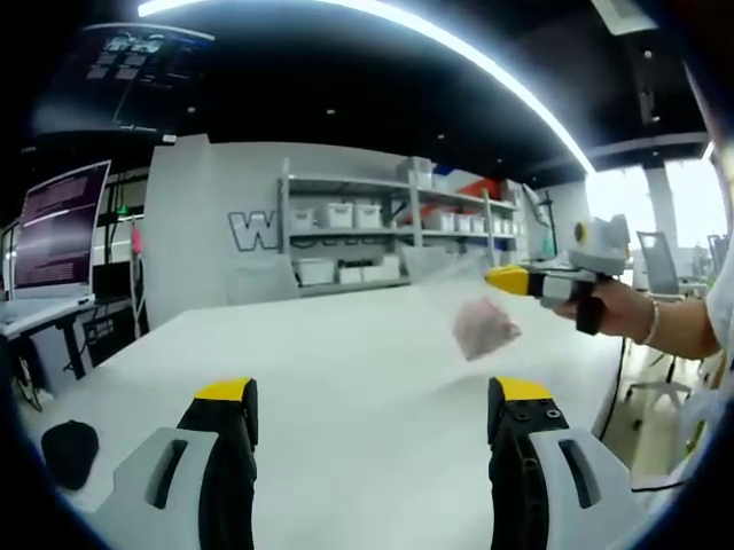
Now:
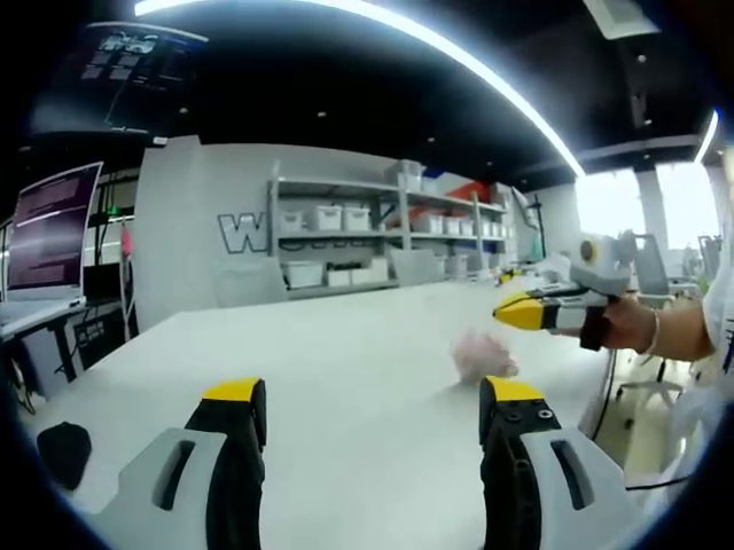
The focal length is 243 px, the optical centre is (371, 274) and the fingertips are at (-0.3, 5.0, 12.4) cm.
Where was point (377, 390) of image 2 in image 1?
[387, 387]
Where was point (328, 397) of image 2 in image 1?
[337, 394]
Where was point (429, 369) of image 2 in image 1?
[435, 367]
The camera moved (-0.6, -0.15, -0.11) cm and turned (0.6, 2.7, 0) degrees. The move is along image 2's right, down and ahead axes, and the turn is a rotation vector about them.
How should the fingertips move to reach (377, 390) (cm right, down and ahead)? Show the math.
In image 1: (387, 387)
Lens distortion: small
With the camera's turn undone = (387, 387) rotated by (-0.6, -2.7, 0) degrees = (376, 390)
Parallax in x = 376 - 377 = -1 px, too small to triangulate
Depth ≈ 27.1 cm
Right of the camera ≈ 0.8 cm
Down from the camera ≈ 14.0 cm
From the fingertips = (right, down, depth) - fingertips = (0.8, 14.0, 27.1) - (-0.3, 5.0, 12.4) = (1.1, 9.0, 14.7) cm
Between the fingers? no
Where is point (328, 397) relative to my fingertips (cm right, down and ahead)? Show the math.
In image 1: (337, 394)
Lens distortion: small
With the camera's turn undone = (337, 394) rotated by (-0.6, -2.7, 0) degrees = (325, 398)
Parallax in x = 325 - 328 = -3 px, too small to triangulate
Depth ≈ 25.8 cm
Right of the camera ≈ -5.0 cm
Down from the camera ≈ 14.5 cm
From the fingertips = (right, down, depth) - fingertips = (-5.0, 14.5, 25.8) - (-0.3, 5.0, 12.4) = (-4.7, 9.5, 13.4) cm
Between the fingers? no
